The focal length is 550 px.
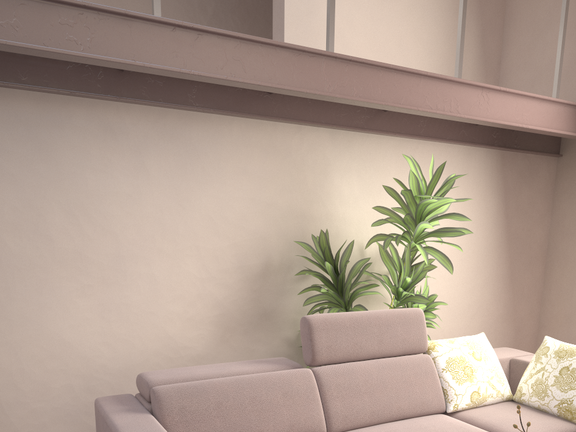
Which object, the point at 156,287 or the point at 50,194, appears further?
the point at 156,287

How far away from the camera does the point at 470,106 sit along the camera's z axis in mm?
3511

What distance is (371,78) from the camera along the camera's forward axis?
318cm

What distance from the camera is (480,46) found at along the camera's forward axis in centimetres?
464

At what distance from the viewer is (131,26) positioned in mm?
2603

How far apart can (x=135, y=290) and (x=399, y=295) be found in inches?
61.7

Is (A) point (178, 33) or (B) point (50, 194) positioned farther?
(B) point (50, 194)

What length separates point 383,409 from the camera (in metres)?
2.70

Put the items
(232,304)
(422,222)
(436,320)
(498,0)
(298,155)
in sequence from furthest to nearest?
(498,0)
(436,320)
(298,155)
(232,304)
(422,222)

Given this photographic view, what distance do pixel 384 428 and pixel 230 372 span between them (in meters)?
0.83

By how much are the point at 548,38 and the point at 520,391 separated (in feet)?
8.67

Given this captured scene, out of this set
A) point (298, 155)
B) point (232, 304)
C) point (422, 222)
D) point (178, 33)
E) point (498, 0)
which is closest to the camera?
point (178, 33)

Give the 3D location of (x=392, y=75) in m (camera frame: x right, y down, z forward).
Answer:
(0.56, -0.73, 3.24)

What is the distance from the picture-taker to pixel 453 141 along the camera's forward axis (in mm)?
4333

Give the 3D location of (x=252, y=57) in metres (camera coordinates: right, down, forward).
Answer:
(-0.16, -0.71, 2.86)

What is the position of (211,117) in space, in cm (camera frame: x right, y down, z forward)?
(-45, -55, 351)

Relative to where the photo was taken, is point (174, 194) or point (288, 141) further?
point (288, 141)

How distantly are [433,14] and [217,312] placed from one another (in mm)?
2665

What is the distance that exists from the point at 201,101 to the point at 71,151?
2.59ft

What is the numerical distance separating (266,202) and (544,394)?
6.66 ft

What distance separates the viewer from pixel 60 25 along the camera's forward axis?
8.12 ft

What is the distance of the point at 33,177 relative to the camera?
3.04 m

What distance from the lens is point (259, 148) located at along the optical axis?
12.0ft
